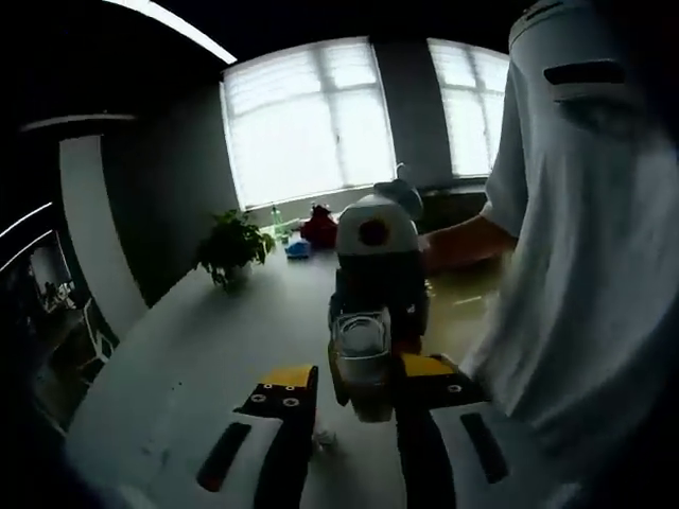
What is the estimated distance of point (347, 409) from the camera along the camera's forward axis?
383 mm

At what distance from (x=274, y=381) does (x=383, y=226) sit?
0.488ft

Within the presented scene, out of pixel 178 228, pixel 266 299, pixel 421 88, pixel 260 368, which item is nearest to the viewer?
pixel 260 368

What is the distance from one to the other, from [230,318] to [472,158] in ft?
8.999

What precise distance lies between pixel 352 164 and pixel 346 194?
1.079ft

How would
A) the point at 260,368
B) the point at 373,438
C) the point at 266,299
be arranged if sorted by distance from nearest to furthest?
the point at 373,438, the point at 260,368, the point at 266,299

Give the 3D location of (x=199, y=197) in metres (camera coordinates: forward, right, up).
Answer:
(2.228, -1.722, 0.677)

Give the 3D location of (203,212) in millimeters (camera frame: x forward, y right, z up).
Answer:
(2297, -1699, 504)

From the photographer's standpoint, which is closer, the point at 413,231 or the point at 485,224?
the point at 413,231

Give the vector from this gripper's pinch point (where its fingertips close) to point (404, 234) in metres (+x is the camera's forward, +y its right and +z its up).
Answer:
(0.067, 0.056, 0.068)

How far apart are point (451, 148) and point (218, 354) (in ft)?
8.754

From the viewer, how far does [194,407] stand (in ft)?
1.253

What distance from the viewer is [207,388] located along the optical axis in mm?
447

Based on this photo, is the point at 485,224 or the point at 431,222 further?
the point at 431,222

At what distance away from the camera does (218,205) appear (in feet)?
7.495

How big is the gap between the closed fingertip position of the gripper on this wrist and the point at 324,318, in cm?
58.3

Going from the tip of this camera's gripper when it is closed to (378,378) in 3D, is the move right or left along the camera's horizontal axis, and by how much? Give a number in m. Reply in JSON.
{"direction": "right", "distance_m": 0.021}

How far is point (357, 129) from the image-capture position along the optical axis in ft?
6.832

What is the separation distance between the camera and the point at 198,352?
581 mm

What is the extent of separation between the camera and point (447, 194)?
2033 mm

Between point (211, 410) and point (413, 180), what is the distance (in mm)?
2433

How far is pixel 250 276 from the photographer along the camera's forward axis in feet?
3.406

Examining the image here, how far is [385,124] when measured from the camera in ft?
6.732

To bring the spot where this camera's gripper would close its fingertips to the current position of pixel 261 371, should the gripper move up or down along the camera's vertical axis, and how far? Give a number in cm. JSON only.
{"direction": "down", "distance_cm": 26.0}

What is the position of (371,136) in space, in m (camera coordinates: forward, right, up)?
(2.110, 0.294, 1.236)

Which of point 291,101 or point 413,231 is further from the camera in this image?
point 291,101

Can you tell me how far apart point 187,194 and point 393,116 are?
99.92 inches
